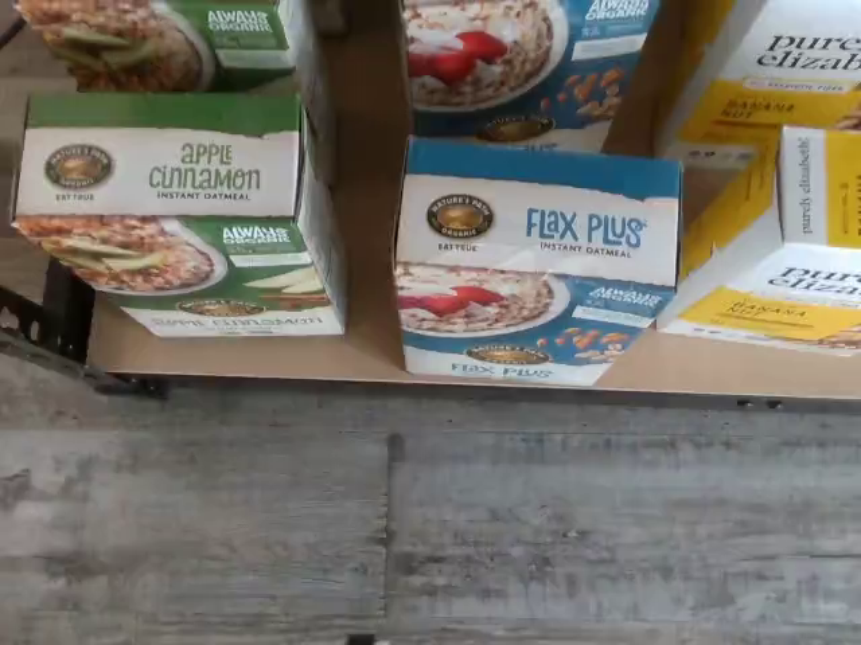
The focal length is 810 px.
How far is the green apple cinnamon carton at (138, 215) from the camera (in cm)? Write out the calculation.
Physical span ≈ 13.9 cm
Endpoints: (11, 215), (324, 215)
Apparent span = 324 - 11 = 313 px
Distance from the camera = focal length × physical span / apparent span = 810 × 13.9 / 313 = 36.0 cm
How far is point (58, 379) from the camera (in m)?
0.626
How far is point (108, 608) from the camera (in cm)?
59.1
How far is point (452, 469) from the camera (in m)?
0.608
